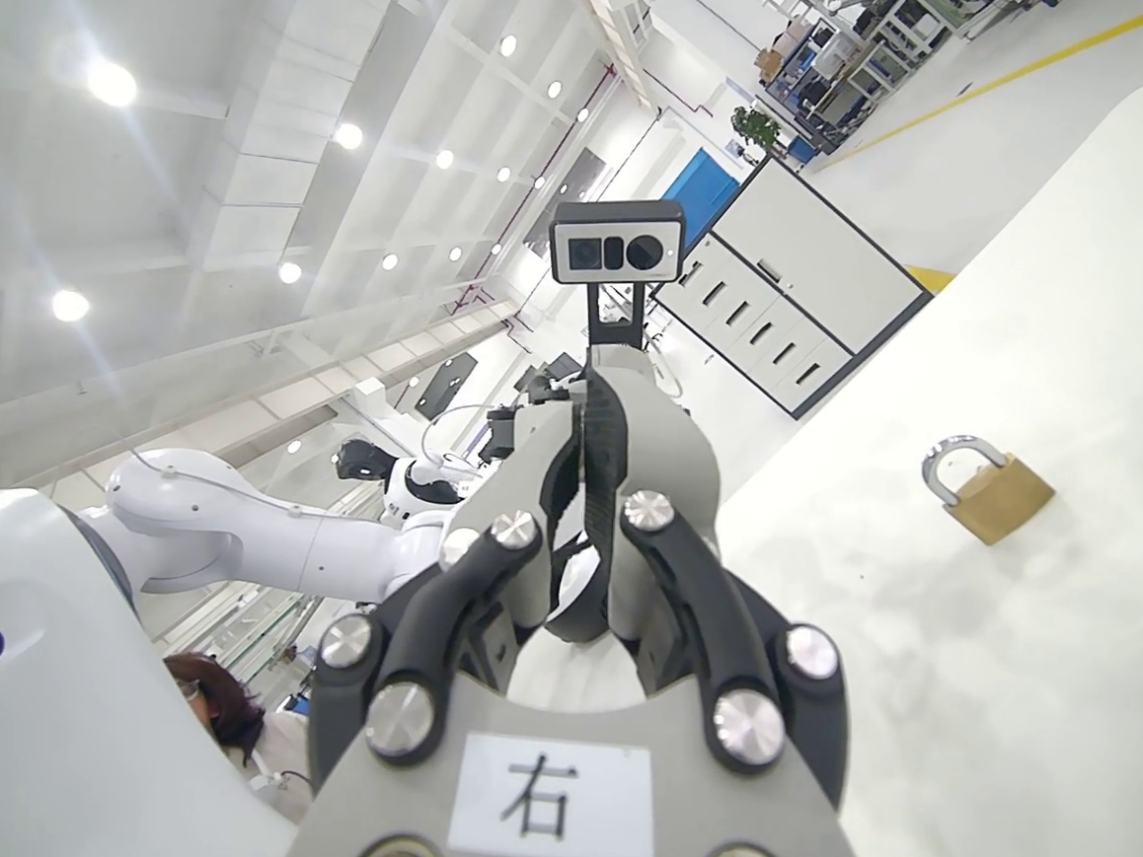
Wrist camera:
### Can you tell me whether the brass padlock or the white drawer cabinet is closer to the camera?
the brass padlock

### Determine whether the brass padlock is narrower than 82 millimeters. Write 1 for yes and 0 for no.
1

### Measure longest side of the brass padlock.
approximately 61 millimeters

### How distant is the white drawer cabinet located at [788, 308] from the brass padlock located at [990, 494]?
approximately 1934 millimeters

